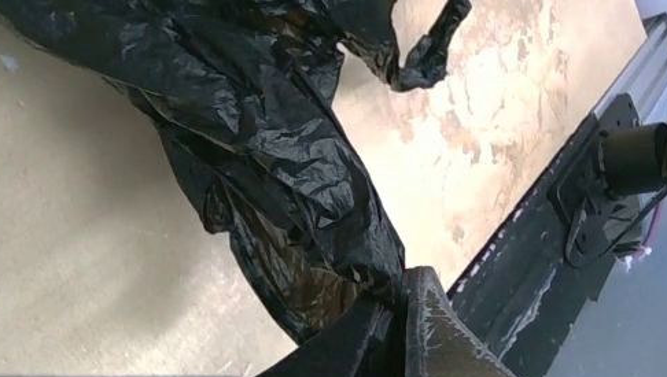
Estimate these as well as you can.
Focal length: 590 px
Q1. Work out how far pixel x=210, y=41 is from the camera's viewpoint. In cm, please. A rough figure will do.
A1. About 20 cm

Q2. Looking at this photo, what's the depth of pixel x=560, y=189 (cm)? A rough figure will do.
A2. About 47 cm

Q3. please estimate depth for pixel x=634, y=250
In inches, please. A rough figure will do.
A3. About 21 in

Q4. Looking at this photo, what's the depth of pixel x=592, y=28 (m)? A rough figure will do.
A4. About 0.57 m

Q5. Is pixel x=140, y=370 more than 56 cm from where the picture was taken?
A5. No

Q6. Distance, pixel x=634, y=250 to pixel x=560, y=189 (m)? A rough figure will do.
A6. About 0.14 m

